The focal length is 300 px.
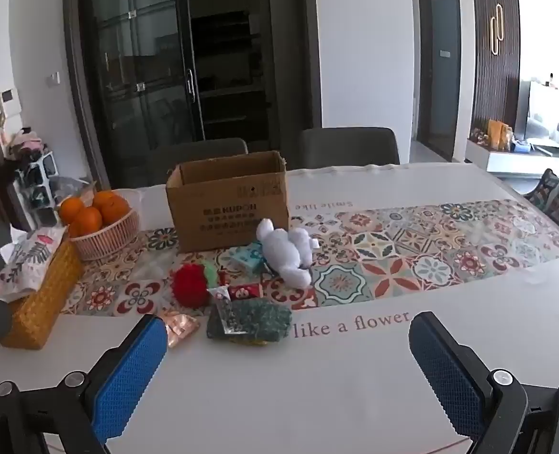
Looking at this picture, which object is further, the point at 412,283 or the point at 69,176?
the point at 69,176

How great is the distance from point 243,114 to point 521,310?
3519 mm

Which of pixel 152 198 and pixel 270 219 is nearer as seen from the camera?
pixel 270 219

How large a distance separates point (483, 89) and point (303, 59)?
1981 millimetres

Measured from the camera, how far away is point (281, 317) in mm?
414

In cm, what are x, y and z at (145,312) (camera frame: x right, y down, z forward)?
(-23.6, 14.8, 46.5)

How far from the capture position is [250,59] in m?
3.230

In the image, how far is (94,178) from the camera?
176.2 centimetres

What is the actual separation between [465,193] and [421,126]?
3447mm

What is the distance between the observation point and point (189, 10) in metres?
1.349

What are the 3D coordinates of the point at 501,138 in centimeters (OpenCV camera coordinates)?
(208.9, -85.2, 211.1)

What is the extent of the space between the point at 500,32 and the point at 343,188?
9.050 feet

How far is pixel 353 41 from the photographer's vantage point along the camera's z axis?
1405 millimetres

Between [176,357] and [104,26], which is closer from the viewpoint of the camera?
[176,357]

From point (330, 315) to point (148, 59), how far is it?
1.815m

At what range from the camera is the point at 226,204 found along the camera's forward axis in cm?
55.0

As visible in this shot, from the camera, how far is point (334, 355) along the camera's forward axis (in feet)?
1.223

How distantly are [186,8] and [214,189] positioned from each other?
153.0 cm

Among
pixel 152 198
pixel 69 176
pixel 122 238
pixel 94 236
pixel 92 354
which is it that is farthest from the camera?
pixel 69 176

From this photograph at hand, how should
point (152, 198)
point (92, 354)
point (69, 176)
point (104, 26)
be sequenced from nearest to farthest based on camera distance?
1. point (92, 354)
2. point (152, 198)
3. point (104, 26)
4. point (69, 176)

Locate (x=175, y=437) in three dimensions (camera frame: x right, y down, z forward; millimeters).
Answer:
(-128, 256, 276)

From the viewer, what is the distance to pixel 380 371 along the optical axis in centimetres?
34.0

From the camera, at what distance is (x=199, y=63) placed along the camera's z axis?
3202 millimetres
